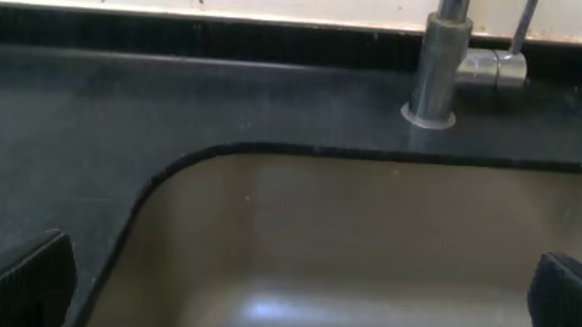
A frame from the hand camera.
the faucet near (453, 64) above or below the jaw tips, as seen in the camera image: Above.
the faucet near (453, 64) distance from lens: 39 cm.
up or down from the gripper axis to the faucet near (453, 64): Down.
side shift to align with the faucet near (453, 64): Right: 12 cm.
